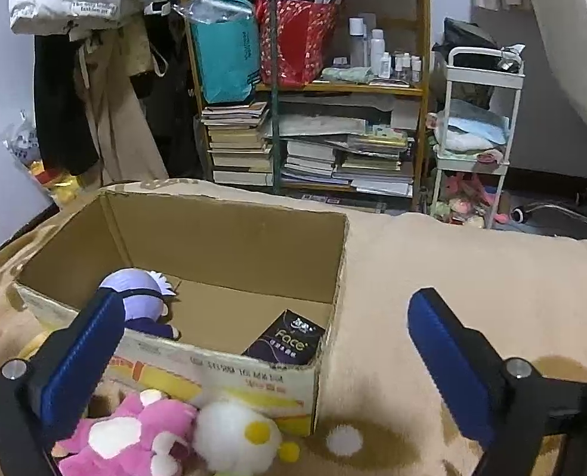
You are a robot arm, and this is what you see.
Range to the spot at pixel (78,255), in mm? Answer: roughly 307 mm
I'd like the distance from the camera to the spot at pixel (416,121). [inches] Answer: roughly 40.1 in
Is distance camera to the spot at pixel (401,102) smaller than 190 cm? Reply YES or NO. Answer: YES
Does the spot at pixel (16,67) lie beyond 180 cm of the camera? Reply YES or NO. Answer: NO
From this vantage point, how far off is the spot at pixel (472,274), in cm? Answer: roughly 38.2 cm
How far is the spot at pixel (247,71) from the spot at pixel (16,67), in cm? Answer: roughly 80.3 cm
